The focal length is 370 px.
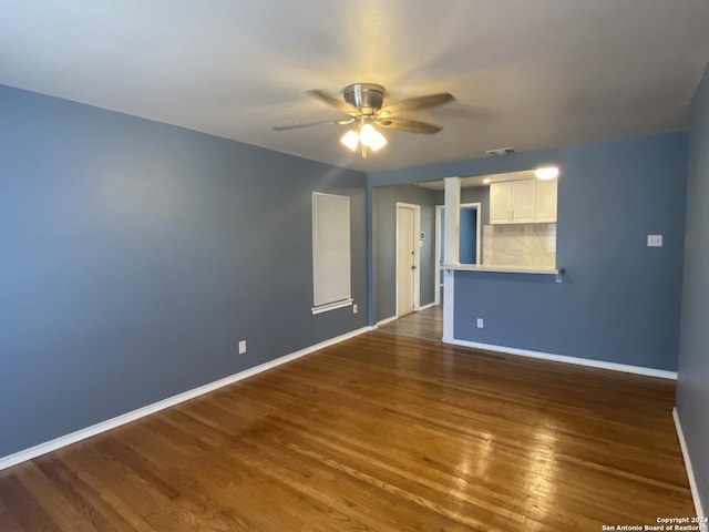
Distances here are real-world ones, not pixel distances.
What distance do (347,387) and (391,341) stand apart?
5.36 feet

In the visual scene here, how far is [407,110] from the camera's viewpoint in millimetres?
2252

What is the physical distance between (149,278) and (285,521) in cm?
212

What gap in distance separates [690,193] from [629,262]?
50.8 inches

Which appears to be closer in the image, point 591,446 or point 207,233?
point 591,446

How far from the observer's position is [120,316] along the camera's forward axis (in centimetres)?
288

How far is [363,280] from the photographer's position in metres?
5.63

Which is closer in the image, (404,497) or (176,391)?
(404,497)

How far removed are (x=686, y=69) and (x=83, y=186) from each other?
391cm

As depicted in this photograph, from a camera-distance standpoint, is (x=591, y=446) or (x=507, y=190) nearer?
(x=591, y=446)

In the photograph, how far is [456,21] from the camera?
5.45 ft

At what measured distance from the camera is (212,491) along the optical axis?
6.99 feet

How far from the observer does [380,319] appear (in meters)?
6.03

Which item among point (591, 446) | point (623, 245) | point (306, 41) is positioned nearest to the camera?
point (306, 41)

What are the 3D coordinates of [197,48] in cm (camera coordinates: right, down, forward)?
(-79, -110, 189)

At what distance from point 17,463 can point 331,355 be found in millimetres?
2863

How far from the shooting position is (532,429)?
2742 millimetres

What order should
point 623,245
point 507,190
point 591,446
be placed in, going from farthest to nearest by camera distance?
point 507,190
point 623,245
point 591,446

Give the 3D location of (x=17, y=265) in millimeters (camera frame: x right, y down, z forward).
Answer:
(-2143, -4, 2373)

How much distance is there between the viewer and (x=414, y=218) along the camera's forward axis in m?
6.91

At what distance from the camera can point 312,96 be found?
2496 mm

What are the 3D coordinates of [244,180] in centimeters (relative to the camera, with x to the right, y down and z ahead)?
(-111, -87, 378)

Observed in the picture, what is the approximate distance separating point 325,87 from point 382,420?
95.6 inches
